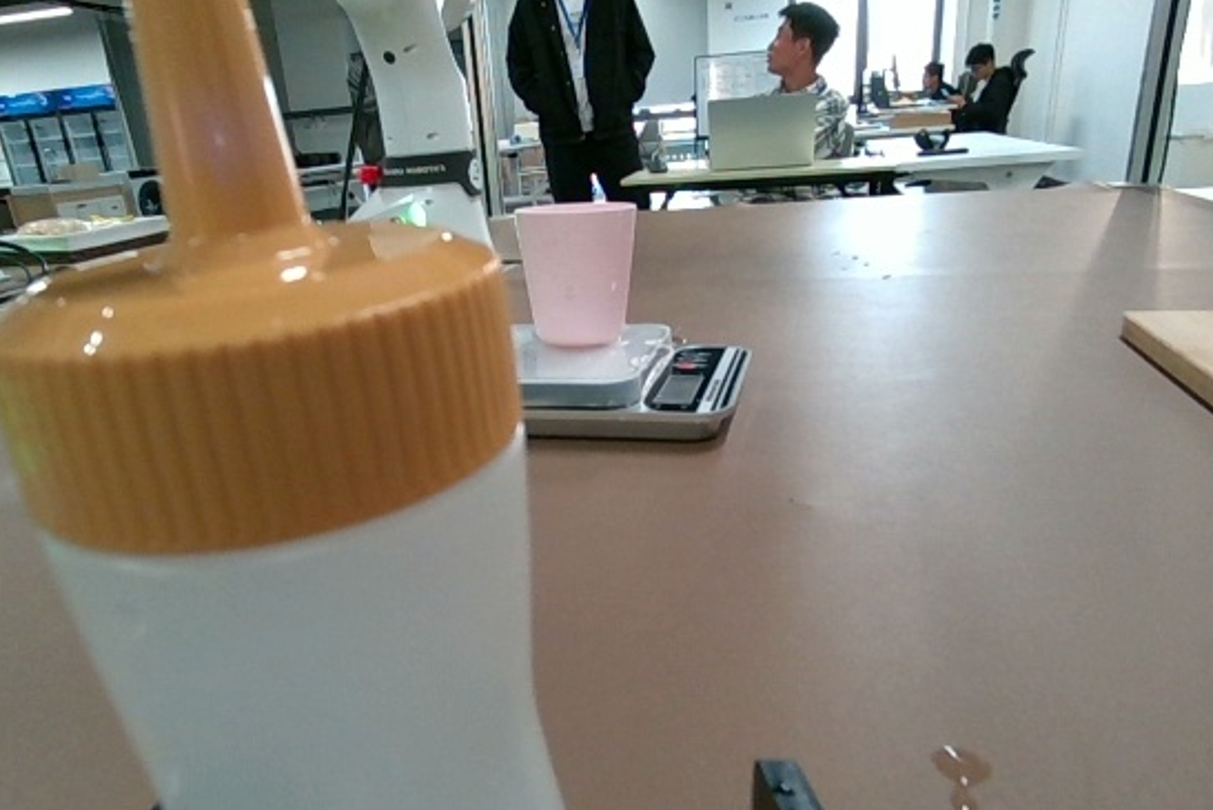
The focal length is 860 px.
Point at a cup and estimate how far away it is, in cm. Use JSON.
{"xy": [575, 247], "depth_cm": 51.0}
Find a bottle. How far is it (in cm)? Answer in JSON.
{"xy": [260, 413], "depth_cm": 7.5}
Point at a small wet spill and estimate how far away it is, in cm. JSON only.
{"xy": [965, 768], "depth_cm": 23.3}
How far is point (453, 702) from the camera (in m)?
0.095
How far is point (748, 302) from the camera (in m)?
0.814
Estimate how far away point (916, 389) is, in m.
0.536
